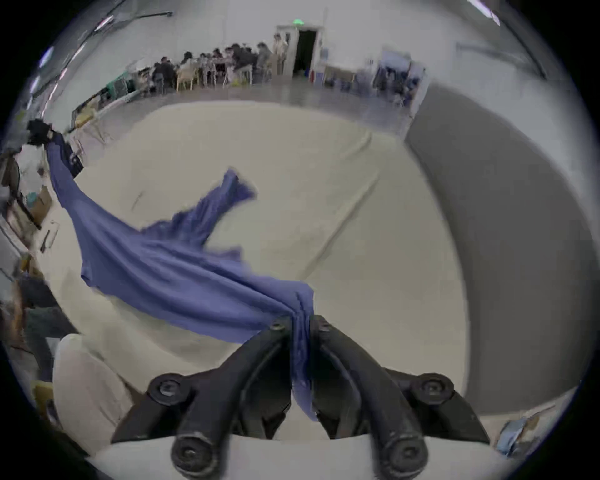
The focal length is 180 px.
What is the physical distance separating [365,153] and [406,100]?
7.073 meters

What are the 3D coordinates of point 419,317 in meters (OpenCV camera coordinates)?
(0.302, 0.196, 0.354)

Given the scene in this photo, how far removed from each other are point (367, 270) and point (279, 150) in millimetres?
513

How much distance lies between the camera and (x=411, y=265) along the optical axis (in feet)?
1.419

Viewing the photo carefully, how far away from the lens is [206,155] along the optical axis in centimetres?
54.7

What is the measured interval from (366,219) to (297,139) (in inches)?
18.28

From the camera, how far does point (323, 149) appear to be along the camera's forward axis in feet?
2.171

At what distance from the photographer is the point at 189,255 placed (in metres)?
0.334

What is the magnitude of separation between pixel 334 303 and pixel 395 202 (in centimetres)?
42.7

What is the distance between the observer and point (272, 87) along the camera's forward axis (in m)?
3.217

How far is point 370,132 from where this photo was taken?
0.896 meters

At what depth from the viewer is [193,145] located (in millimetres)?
580

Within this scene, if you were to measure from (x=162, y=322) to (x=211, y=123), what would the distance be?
2.924 ft

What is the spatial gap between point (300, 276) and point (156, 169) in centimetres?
64.3

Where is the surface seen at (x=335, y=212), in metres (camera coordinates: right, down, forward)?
(0.097, -0.077, 0.481)

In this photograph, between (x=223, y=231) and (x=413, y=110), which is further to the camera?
(x=413, y=110)

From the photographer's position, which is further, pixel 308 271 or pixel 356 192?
pixel 356 192

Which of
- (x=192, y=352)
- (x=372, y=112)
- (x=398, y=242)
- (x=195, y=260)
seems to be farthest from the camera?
(x=372, y=112)

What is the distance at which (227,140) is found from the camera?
0.616 metres

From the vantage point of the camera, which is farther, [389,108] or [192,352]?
[389,108]

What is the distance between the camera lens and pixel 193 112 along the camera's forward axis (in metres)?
0.809

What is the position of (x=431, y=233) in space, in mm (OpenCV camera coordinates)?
(463, -23, 515)

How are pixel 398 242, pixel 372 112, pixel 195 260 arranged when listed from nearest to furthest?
1. pixel 195 260
2. pixel 398 242
3. pixel 372 112
